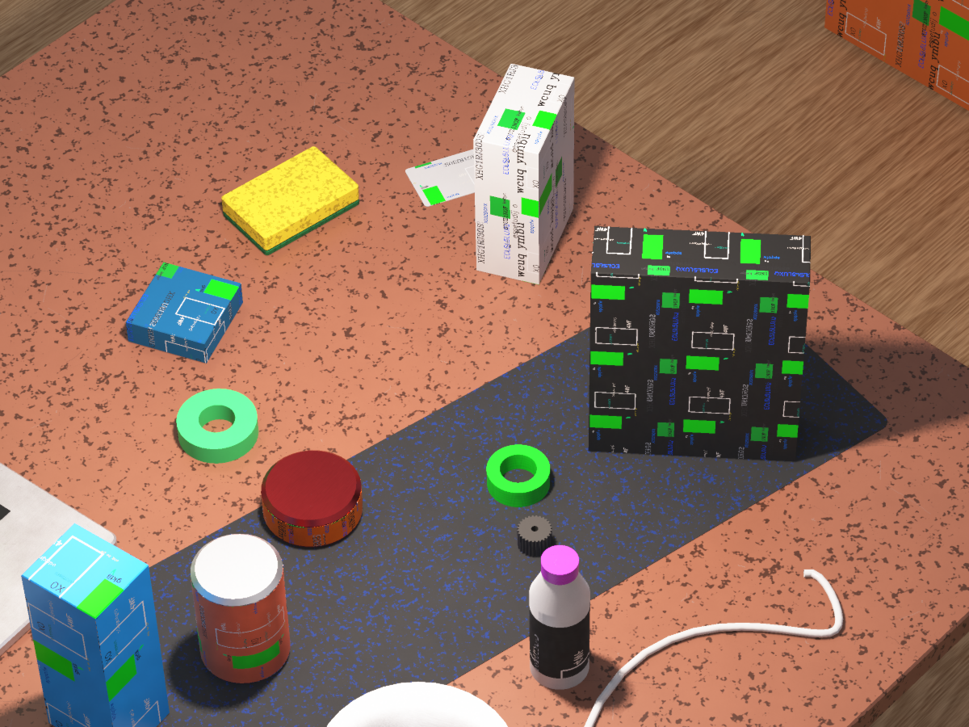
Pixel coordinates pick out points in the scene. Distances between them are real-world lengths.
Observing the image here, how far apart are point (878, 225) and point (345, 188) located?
1119mm

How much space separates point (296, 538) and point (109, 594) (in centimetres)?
29.5

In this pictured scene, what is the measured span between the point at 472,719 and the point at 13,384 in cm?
55.8

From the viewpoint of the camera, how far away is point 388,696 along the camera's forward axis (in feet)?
8.700

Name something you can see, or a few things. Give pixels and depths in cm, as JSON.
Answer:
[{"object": "box", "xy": [184, 312], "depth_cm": 292.9}]

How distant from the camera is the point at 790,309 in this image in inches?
106.10

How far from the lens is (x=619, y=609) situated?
2729 millimetres

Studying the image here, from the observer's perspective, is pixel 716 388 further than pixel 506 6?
No

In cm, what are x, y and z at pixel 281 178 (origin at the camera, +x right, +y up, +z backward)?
(-18.8, 17.1, -304.4)

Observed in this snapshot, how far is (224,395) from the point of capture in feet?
9.420

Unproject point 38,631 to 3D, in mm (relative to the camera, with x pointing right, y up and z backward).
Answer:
(-348, -209, -2561)

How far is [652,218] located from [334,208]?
11.57 inches

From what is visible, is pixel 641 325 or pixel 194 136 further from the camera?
pixel 194 136

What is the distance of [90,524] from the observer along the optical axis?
278.3 centimetres

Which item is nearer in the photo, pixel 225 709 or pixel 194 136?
pixel 225 709

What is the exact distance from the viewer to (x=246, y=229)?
3.018 metres

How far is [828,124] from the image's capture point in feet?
13.442

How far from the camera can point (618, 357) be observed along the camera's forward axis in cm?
275.4
